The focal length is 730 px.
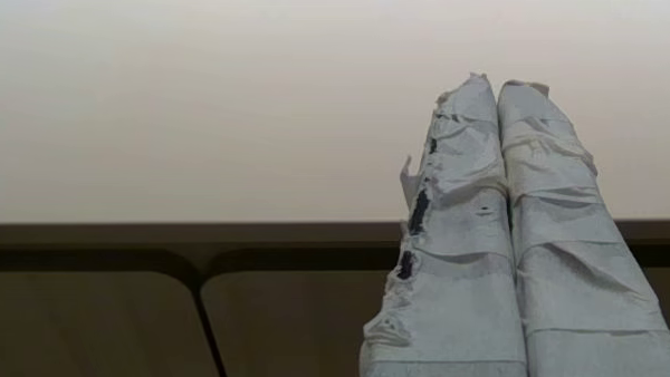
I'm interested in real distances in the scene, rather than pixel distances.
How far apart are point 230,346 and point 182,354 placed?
0.030 m

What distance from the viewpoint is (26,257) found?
0.410 metres

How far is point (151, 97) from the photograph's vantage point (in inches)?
17.83

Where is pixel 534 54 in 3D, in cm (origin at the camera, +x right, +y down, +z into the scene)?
(13.0, -8.7, 45.9)

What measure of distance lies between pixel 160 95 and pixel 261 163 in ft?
0.305

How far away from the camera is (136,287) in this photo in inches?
15.99

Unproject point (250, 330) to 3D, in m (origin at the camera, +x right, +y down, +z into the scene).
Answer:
(-0.046, 0.081, 0.430)

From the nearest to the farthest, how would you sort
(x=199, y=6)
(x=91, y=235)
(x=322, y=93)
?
(x=91, y=235) → (x=322, y=93) → (x=199, y=6)

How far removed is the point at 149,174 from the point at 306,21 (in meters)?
0.163

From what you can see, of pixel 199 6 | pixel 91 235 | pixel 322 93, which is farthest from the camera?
pixel 199 6

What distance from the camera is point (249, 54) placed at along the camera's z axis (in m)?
0.479

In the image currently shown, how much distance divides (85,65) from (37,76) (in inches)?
1.11

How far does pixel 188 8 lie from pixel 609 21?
0.959ft

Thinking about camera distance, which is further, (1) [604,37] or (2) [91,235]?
(1) [604,37]

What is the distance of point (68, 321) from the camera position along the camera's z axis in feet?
1.426

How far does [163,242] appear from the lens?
1.263 feet

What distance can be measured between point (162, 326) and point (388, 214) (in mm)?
151

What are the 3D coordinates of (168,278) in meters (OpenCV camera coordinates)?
(-0.085, 0.046, 0.399)

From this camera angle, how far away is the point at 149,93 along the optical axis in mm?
457

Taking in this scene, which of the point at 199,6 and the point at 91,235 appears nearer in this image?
the point at 91,235

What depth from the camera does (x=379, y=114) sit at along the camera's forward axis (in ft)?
1.395

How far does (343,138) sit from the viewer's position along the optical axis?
41.3cm
